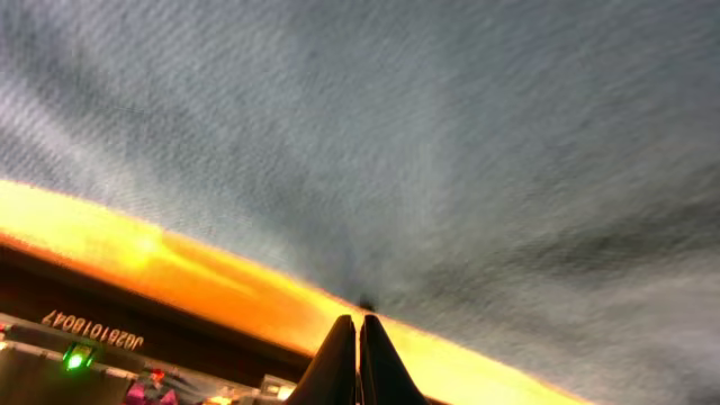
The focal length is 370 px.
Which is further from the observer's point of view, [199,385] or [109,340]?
[199,385]

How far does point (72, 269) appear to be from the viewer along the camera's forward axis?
176mm

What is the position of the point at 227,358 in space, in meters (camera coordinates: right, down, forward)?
(-0.077, 0.089, 0.209)

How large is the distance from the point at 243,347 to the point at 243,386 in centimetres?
2.1

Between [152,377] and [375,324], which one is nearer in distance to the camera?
[375,324]

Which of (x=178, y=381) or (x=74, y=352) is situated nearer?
(x=74, y=352)

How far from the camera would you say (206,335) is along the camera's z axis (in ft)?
0.677

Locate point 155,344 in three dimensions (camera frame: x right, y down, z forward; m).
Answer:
(-0.109, 0.075, 0.191)

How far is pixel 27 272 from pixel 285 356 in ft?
0.454

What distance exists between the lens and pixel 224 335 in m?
0.208

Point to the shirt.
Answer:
(451, 146)

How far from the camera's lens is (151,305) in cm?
19.3

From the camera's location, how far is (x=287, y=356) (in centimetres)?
22.6

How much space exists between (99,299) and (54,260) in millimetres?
28

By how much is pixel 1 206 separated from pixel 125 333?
0.085 metres

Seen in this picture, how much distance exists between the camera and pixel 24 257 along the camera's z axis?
0.556 feet

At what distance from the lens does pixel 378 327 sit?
8.4 cm

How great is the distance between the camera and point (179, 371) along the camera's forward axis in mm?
195
